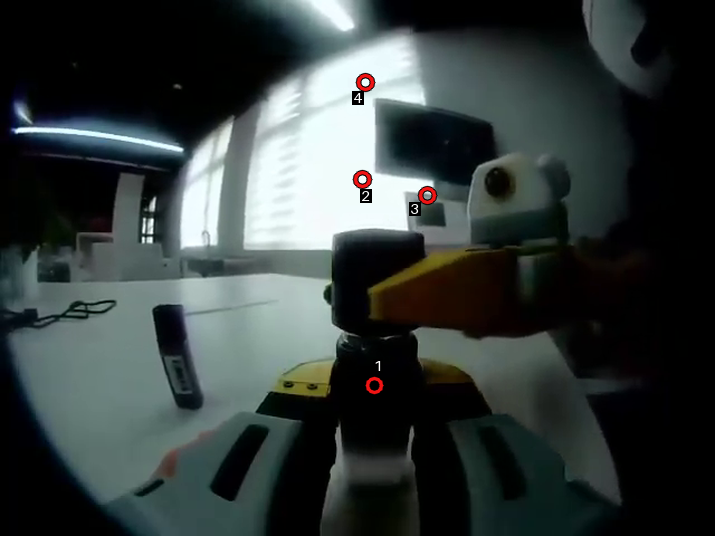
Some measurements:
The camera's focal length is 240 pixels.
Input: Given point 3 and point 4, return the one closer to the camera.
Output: Point 3
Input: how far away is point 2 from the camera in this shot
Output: About 1.50 m
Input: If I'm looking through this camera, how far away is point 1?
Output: About 0.09 m
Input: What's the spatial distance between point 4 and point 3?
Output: About 1.21 m
